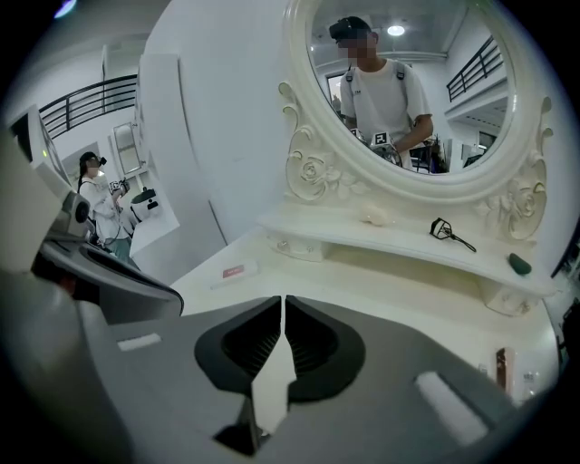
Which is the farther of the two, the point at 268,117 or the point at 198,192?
the point at 198,192

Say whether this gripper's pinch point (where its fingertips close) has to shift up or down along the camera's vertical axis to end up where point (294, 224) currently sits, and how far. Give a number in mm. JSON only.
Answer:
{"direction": "up", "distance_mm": 63}

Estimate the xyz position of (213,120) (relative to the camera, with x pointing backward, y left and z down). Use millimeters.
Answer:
(-488, 337, -496)

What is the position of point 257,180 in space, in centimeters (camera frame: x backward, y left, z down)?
(-50.9, 11.2, -18.7)

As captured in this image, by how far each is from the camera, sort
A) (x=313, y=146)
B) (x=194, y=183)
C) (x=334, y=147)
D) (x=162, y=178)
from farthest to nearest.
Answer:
1. (x=194, y=183)
2. (x=162, y=178)
3. (x=313, y=146)
4. (x=334, y=147)

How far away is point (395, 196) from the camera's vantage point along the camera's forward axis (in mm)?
231

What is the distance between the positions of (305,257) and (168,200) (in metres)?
0.849

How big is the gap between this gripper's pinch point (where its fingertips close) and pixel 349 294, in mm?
185

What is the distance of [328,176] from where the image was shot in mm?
305

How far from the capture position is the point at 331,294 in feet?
0.770

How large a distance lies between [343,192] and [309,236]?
0.141 m

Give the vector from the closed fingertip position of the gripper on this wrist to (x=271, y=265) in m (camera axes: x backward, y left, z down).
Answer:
(-0.221, 0.030, 0.036)

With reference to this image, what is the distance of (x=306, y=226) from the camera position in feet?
0.944

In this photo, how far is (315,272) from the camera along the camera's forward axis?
287mm

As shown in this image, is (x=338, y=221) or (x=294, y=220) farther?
(x=294, y=220)

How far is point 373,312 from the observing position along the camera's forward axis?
0.185 meters

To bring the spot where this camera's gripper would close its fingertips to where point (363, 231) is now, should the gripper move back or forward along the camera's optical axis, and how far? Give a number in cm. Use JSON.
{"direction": "forward", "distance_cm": 12.9}

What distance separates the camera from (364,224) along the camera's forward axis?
25.4 centimetres

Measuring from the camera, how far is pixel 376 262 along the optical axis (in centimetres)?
27.6

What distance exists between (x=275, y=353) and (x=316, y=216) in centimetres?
28.2

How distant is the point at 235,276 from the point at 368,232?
0.965 ft

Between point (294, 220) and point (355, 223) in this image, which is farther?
point (294, 220)

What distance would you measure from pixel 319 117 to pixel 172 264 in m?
1.042

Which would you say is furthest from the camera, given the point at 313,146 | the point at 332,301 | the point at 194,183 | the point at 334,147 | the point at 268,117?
the point at 194,183

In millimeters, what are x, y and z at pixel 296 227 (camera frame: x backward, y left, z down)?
(-289, -21, -2)

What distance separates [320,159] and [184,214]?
858mm

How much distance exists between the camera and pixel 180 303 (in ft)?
0.275
